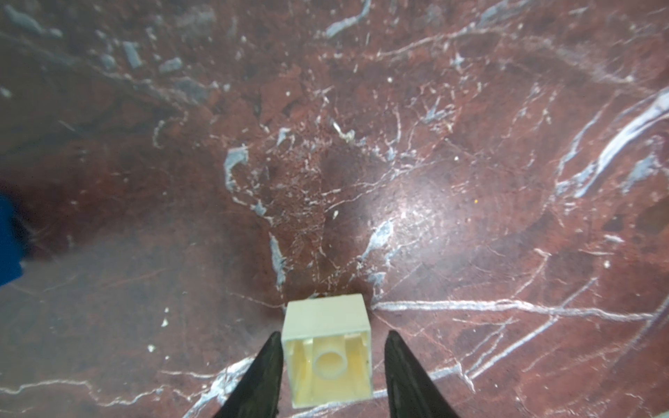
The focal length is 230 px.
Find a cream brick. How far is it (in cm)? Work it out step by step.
Location: (328, 347)
Edges: (284, 356), (371, 345)
Span in pixels = √((371 − 284)² + (356 − 345)²) = 88 px
Actual span ≈ 3.2 cm
Depth = focal length × actual span ÷ span in pixels = 230 × 3.2 ÷ 88 = 8.4 cm
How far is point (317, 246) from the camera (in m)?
0.10
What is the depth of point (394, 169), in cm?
9.2
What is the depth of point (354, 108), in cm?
8.5
